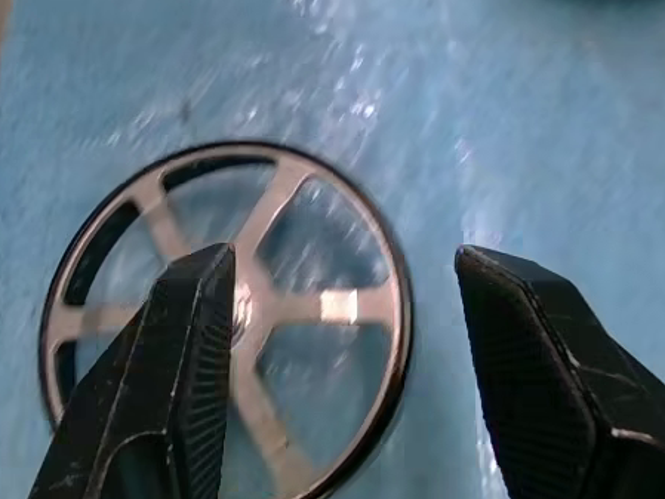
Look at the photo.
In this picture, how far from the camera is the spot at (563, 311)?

Approx. 8 centimetres

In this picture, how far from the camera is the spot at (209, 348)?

Approx. 8 centimetres

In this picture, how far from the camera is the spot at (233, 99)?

Approx. 16 centimetres

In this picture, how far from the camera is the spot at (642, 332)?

Approx. 16 centimetres

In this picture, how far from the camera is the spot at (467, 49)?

Approx. 17 centimetres

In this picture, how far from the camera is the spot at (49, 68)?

Approx. 16 centimetres

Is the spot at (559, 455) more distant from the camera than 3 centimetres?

Yes

